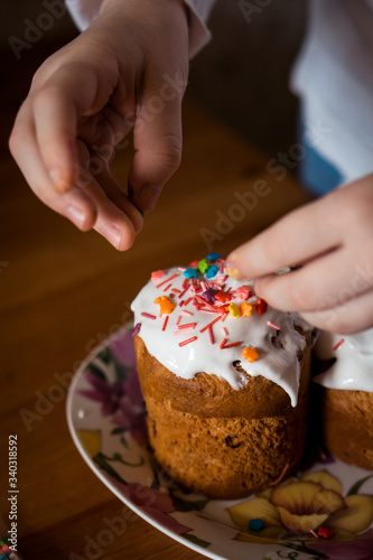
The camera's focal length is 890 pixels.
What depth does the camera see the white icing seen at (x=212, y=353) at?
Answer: About 36.5 cm.
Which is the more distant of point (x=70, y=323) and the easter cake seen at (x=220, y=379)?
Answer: Point (x=70, y=323).
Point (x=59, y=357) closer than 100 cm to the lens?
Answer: Yes.
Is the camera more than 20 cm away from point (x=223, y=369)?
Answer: Yes.
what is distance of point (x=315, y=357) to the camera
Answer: About 40.4 cm.
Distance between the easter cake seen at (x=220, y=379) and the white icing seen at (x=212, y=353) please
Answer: About 1.2 cm.
